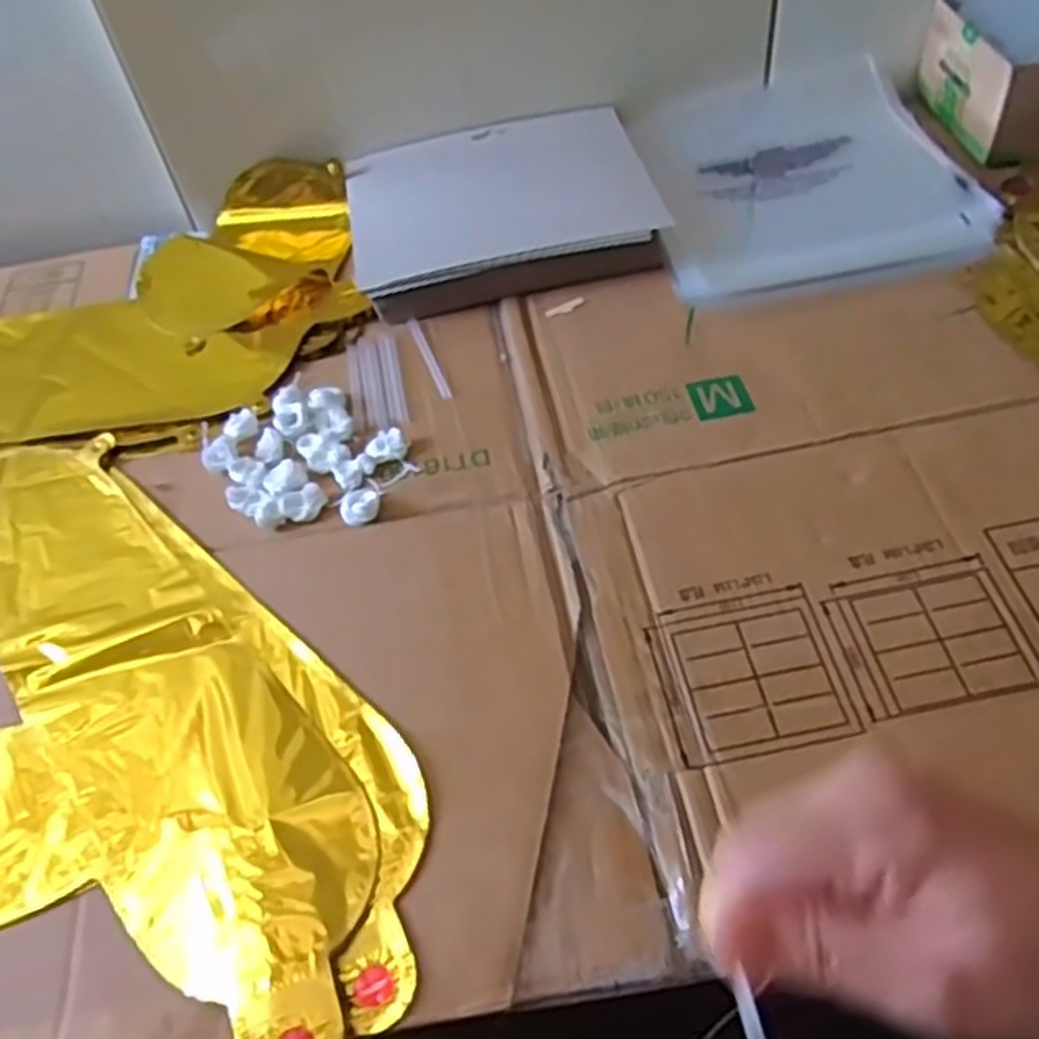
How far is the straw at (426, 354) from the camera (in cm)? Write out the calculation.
Edges: (410, 319), (449, 400)
Actual size ~ 5.7 cm
Size in pixels = sqrt((449 - 410)**2 + (400 - 319)**2) = 90 px
Focal length ~ 920 px
Distance = focal length * actual size / size in pixels = 920 * 5.7 / 90 = 58.3 cm
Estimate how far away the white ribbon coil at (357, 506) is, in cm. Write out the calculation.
Edges: (338, 505), (380, 505)
Actual size ~ 2.3 cm
Size in pixels = 380 - 338 = 42 px
Distance = focal length * actual size / size in pixels = 920 * 2.3 / 42 = 50.4 cm
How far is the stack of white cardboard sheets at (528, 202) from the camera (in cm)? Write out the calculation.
Edges: (351, 255), (658, 191)
Actual size ~ 21.8 cm
Size in pixels = sqrt((658 - 351)**2 + (255 - 191)**2) = 314 px
Distance = focal length * actual size / size in pixels = 920 * 21.8 / 314 = 63.9 cm
